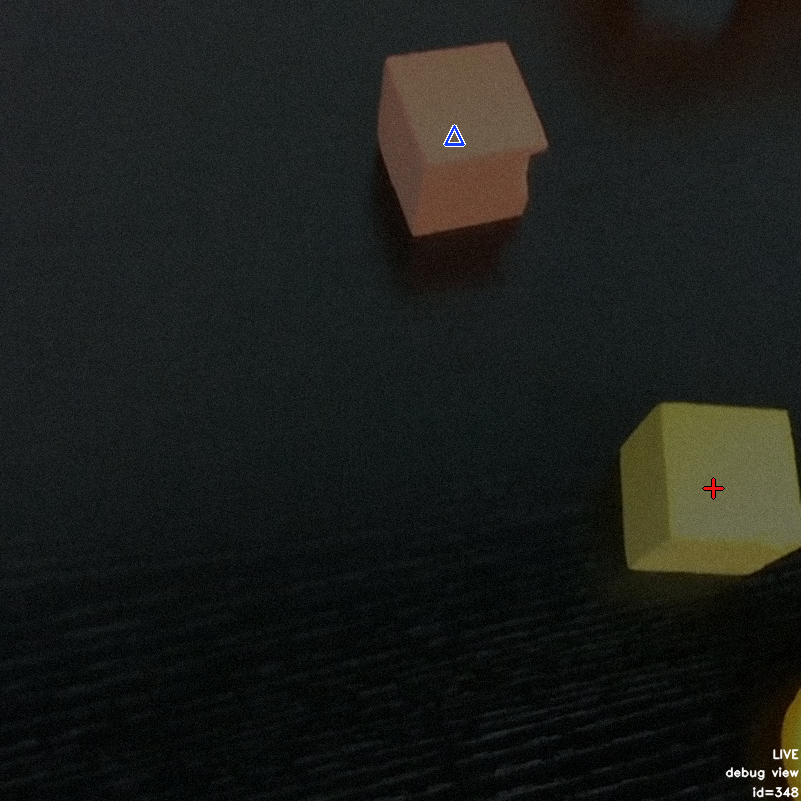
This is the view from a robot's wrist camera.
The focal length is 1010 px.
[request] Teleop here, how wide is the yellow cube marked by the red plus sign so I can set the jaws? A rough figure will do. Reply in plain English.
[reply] A grasp on the yellow cube marked by the red plus sign requires a jaw opening of about 2 inches.
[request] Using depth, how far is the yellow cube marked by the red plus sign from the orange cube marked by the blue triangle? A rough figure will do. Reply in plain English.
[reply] The segment joining the yellow cube marked by the red plus sign and the orange cube marked by the blue triangle has a length of 5 inches.
